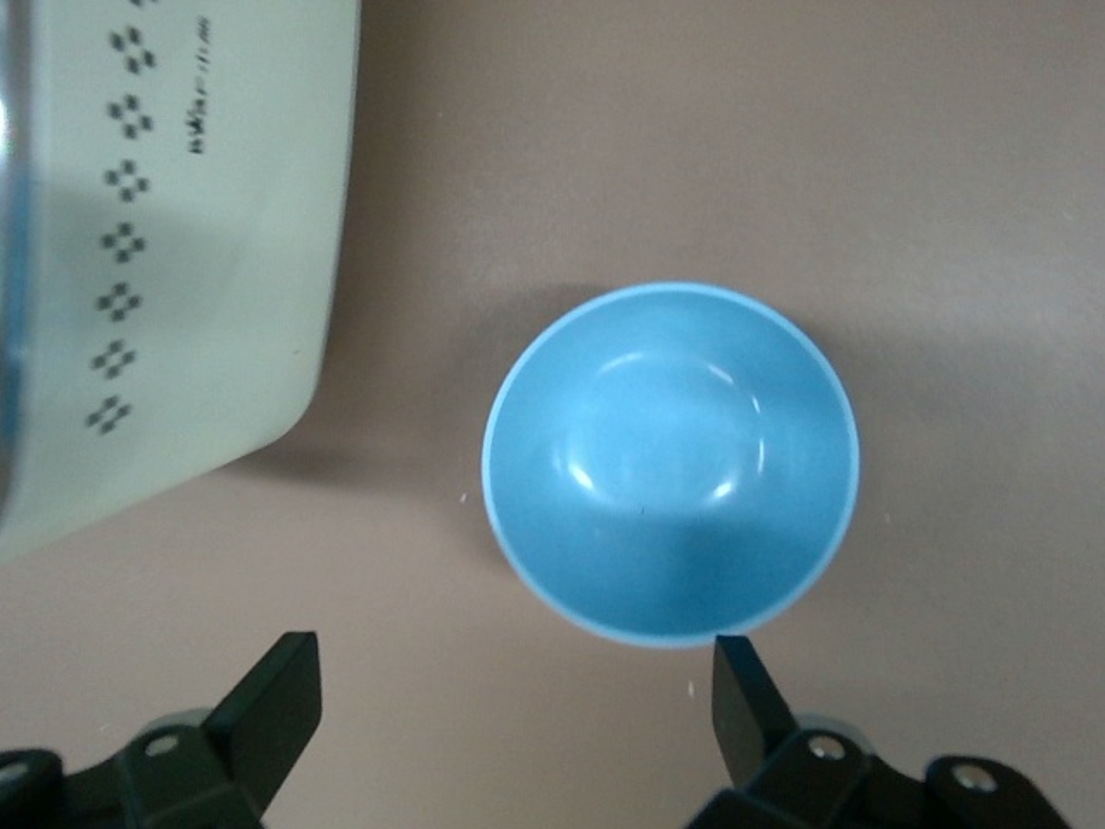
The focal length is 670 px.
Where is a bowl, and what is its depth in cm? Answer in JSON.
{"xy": [674, 444], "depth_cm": 28.2}
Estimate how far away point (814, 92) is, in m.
0.263
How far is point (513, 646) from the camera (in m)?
0.315
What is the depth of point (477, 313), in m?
0.287
